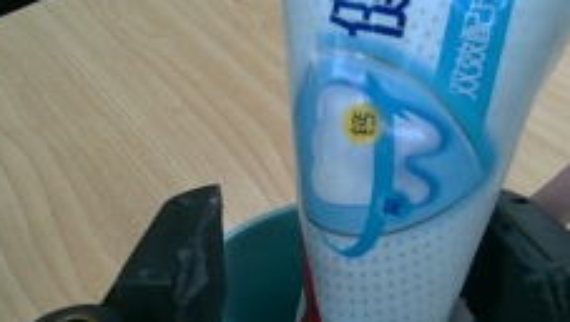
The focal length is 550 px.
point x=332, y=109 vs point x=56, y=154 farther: Point x=56, y=154.
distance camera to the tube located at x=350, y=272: 7.0 centimetres.
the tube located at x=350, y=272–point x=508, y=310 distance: 2.6 centimetres.
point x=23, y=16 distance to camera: 39.7 centimetres.
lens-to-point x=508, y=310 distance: 7.8 centimetres.
